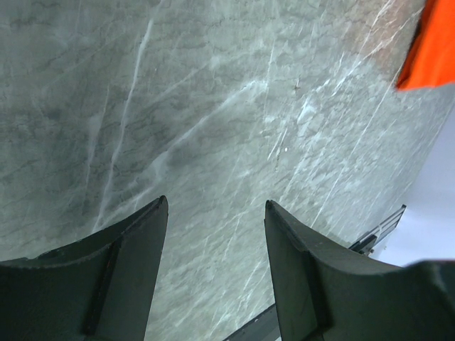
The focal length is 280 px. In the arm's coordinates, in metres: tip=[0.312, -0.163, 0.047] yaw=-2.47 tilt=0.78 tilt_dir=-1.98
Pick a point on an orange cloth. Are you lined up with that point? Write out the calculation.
Orange cloth: pixel (429, 67)
Going straight down, the gripper lands at: (177, 176)
Error right in the image ~ 0.354 m
Error up in the image ~ 0.028 m
Image right, in the arm's axes = (cos(yaw), sin(yaw)) = (cos(-2.47), sin(-2.47)) = (-0.783, -0.622)
Image up, in the arm's axes = (-sin(yaw), cos(yaw)) = (0.622, -0.783)
Move = error right * image right + error up * image up = 0.354 * (-0.783, -0.622) + 0.028 * (0.622, -0.783) = (-0.260, -0.242) m
New position = tip + move = (0.312, -0.163) + (-0.260, -0.242) = (0.052, -0.405) m
Length of the move = sqrt((-0.260)**2 + (-0.242)**2) = 0.355 m
Lined up (within 0.02 m)? 0.355 >= 0.02, so no
